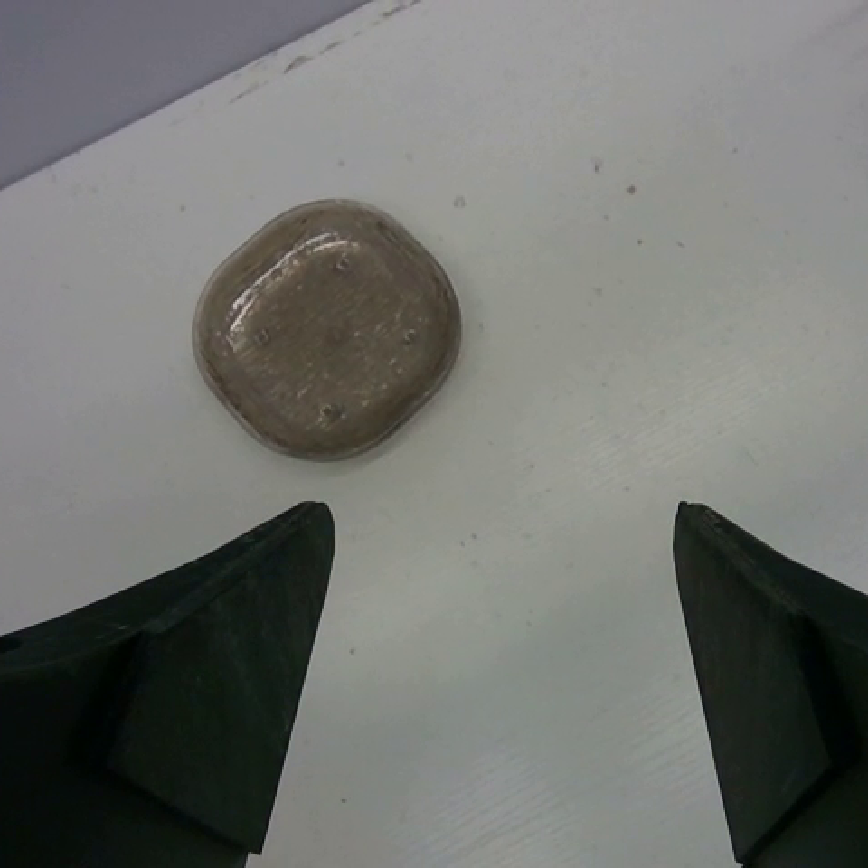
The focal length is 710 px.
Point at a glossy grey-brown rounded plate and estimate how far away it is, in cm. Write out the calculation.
Pixel: (328, 326)
Edge pixels: (237, 418), (415, 240)
Span in the image = √((415 − 237)² + (418 − 240)²) = 252 px
Actual span ≈ 14.5 cm
Distance = focal length × actual span / span in the image = 710 × 14.5 / 252 = 40.9 cm
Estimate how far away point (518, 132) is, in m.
0.445
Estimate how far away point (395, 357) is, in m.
0.407
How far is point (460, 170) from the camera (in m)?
0.442
